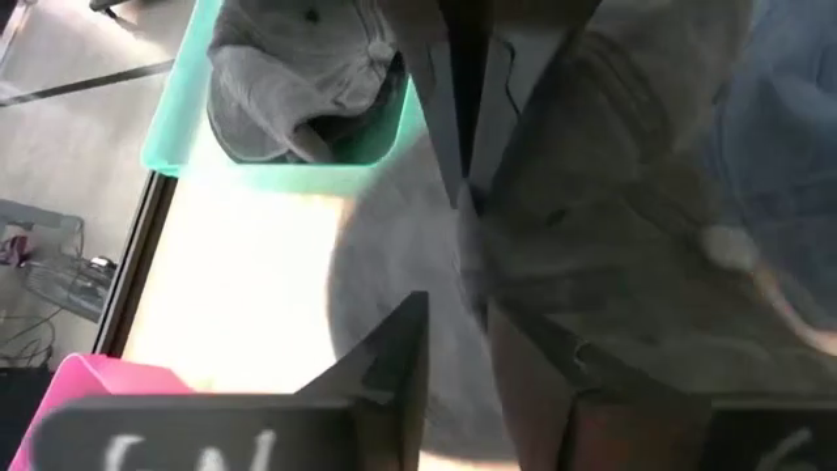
- right of the claw: the teal bin seen at 173,156? Yes or no?
- No
- Question for the scene: gripper goes 40 centimeters ahead in its facing direction — is the teal bin seen at 173,156 still beyond it? Yes or no?
- No
